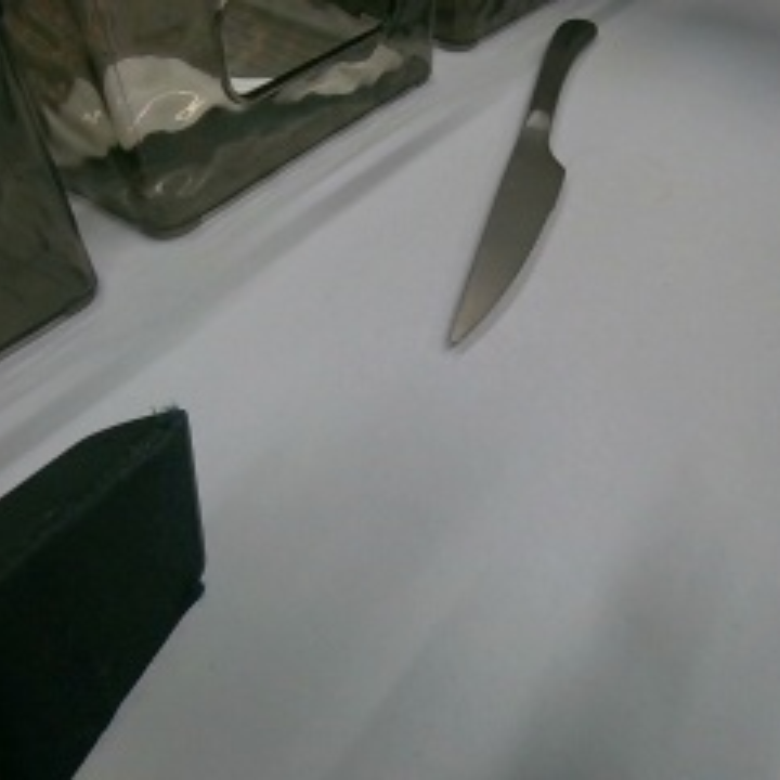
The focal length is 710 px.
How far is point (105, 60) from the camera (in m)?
0.18
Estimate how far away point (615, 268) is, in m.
0.23
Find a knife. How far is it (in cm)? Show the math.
Pixel: (531, 180)
Opposite edges: (505, 178), (557, 196)
Apparent size = √((557 - 505)² + (196 - 178)²) = 55 px
Actual size ≈ 2.0 cm
Distance = focal length · actual size / apparent size = 710 · 2.0 / 55 = 25.8 cm
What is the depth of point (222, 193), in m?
0.23
